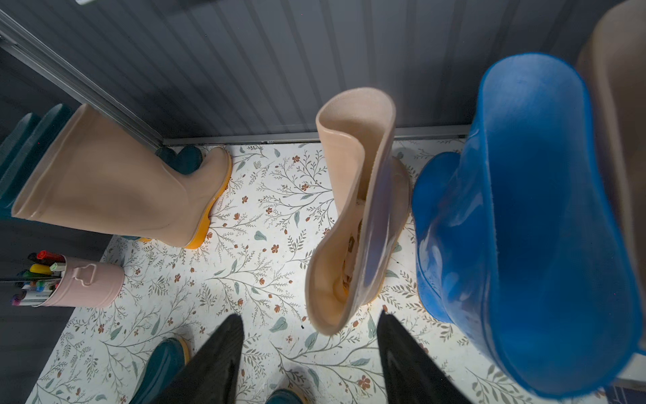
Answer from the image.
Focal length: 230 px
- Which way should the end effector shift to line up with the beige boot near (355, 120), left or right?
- That's right.
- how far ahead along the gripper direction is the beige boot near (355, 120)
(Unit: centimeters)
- 11.6 cm from the fingertips.
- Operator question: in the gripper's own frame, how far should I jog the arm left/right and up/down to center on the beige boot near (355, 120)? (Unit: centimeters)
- You'd move 3.1 cm to the right and 6.1 cm up.
